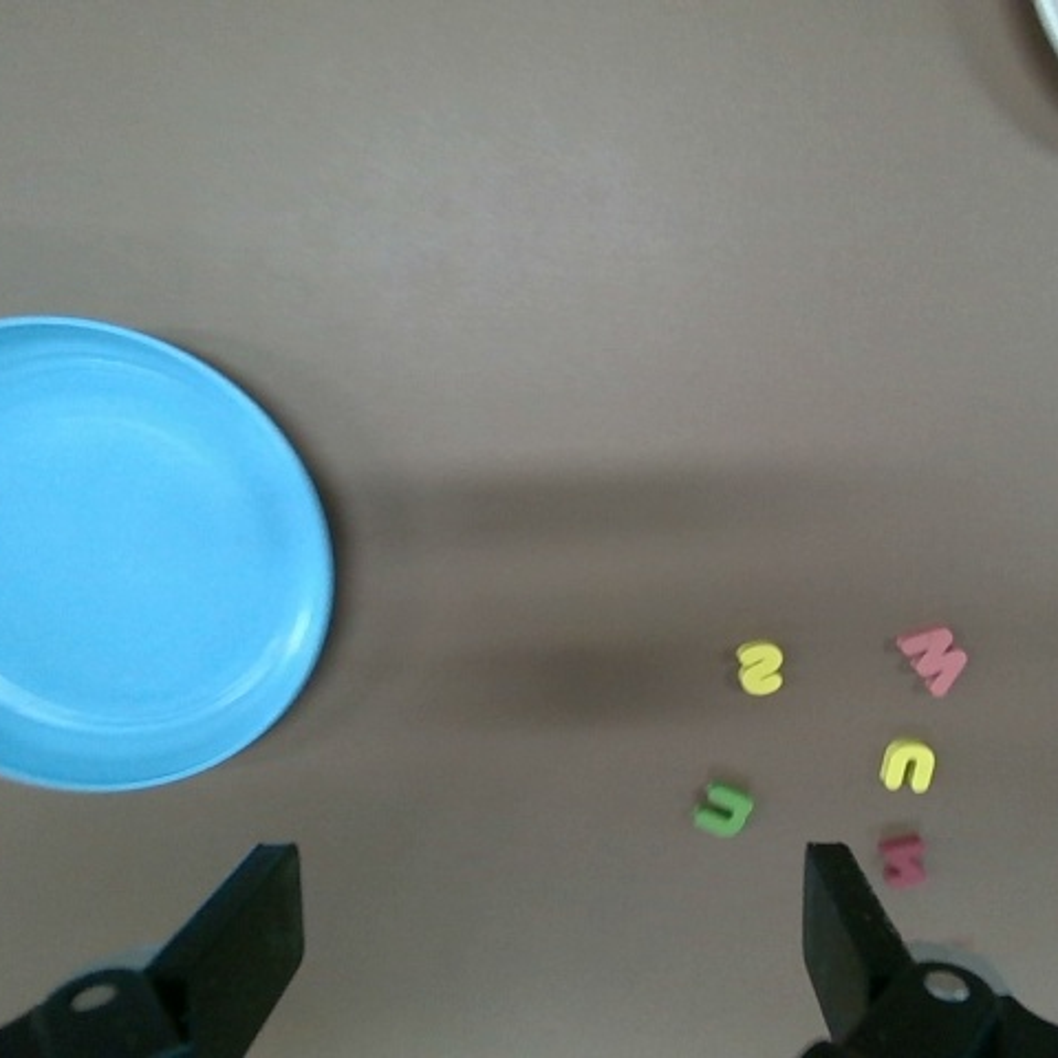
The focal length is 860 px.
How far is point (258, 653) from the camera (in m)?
0.369
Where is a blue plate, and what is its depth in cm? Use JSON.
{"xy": [113, 552], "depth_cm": 36.0}
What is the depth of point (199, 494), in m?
0.357
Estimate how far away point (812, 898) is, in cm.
14.4
